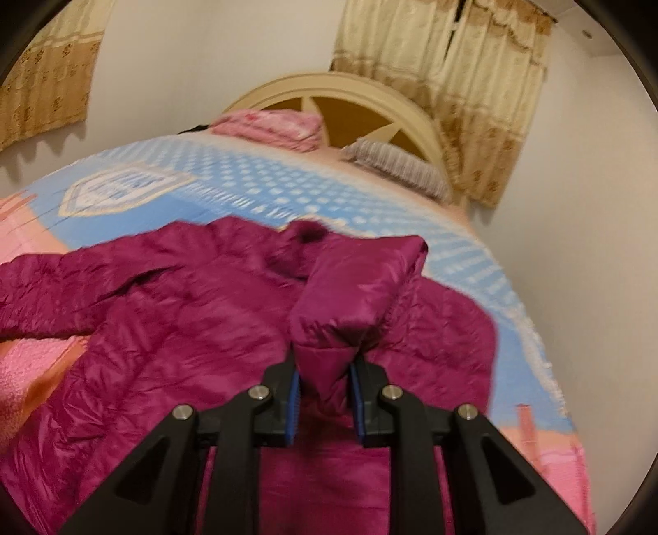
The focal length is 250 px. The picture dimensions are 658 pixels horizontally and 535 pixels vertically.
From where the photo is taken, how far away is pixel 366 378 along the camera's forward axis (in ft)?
0.270

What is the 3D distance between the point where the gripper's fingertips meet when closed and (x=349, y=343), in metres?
0.044

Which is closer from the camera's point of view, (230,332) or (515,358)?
(230,332)

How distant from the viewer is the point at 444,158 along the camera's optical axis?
52.65 inches

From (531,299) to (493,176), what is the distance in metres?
0.868

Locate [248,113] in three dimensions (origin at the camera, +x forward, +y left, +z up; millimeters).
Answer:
(1089, 396, 896)

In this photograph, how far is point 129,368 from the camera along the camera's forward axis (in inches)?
5.73

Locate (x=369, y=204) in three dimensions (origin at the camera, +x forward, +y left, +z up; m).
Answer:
(0.746, -0.144, 0.238)

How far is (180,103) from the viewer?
1503 millimetres

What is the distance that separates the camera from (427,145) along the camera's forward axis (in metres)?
1.330

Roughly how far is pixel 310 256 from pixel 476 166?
5.080 ft

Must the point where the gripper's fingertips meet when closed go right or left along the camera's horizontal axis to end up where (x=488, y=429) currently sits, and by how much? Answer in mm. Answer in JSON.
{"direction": "right", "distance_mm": 46}

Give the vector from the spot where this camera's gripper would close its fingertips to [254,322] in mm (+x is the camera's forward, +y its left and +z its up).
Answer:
(100, 65, -2)

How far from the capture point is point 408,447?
51 millimetres

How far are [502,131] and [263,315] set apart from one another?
1796 millimetres

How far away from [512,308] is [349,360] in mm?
694

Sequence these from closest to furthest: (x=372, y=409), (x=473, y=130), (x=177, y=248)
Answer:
(x=372, y=409) → (x=177, y=248) → (x=473, y=130)

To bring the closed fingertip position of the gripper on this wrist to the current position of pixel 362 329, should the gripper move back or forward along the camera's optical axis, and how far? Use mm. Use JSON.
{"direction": "back", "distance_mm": 44}

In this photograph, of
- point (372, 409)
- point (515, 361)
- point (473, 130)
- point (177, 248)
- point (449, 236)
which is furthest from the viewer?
point (473, 130)

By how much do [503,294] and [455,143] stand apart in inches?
47.49

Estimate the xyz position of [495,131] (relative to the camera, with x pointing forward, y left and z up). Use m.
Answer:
(1.126, -1.108, 0.961)

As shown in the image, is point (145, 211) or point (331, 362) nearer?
point (331, 362)

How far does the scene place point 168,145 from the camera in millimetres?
747

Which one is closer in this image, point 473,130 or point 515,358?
point 515,358

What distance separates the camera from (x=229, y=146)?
2.907ft

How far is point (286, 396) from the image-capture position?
75 mm

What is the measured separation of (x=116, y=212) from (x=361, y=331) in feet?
1.660
